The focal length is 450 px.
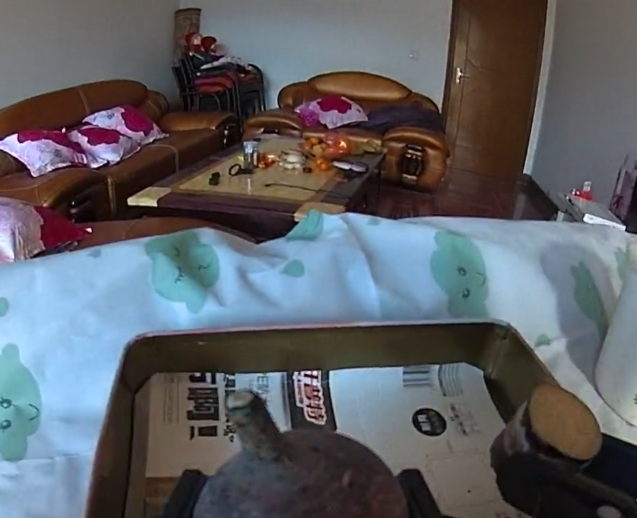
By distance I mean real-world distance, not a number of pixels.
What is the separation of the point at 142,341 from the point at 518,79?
14.822 feet

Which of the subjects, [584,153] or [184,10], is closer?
[584,153]

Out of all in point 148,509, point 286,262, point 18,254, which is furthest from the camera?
point 18,254

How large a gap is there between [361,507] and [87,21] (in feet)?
12.30

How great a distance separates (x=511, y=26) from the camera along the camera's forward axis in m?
3.58

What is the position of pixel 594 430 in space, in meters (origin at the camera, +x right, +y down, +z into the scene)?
(0.099, 0.054, 0.127)

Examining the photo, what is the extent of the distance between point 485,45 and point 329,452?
4519mm

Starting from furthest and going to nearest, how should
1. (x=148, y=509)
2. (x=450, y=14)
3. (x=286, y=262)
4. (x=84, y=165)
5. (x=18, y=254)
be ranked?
(x=450, y=14) → (x=84, y=165) → (x=18, y=254) → (x=286, y=262) → (x=148, y=509)

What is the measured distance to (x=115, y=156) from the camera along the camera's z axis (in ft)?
7.53

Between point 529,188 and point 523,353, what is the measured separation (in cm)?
429.7

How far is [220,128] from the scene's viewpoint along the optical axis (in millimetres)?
3277

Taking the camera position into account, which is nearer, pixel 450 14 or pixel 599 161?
pixel 599 161

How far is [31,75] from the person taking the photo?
2365 mm

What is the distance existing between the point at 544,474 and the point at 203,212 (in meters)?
1.47

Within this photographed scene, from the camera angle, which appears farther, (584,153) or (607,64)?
(584,153)

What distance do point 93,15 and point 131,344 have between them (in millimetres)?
3691

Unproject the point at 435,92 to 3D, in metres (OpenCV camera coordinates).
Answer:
(1.096, -1.644, 3.971)

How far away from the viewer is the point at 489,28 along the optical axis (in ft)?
11.94

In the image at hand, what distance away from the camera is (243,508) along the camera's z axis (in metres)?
0.07

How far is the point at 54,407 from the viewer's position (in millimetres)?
195

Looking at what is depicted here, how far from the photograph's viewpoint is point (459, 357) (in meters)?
0.24

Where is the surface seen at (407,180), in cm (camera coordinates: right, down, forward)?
(65.8, -60.2, 326.7)

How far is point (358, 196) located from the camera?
69.62 inches
